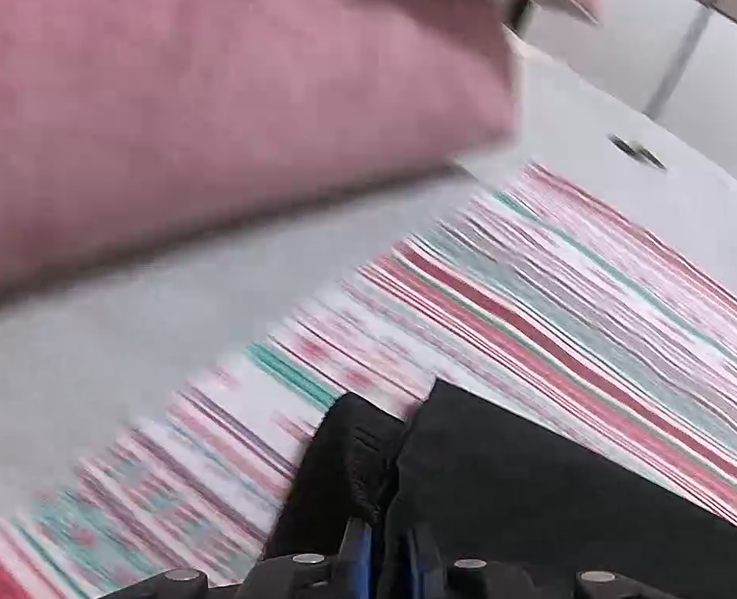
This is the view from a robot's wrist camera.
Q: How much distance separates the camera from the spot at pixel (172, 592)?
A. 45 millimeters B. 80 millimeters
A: B. 80 millimeters
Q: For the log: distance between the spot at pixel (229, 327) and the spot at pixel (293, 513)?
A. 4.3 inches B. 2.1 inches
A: A. 4.3 inches
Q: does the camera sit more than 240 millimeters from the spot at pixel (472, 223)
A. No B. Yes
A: B. Yes
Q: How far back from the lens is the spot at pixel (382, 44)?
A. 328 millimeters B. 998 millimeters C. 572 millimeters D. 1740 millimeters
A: A. 328 millimeters
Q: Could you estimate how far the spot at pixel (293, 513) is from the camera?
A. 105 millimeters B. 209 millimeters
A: B. 209 millimeters
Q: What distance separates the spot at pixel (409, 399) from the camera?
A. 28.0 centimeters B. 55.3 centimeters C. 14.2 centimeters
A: A. 28.0 centimeters
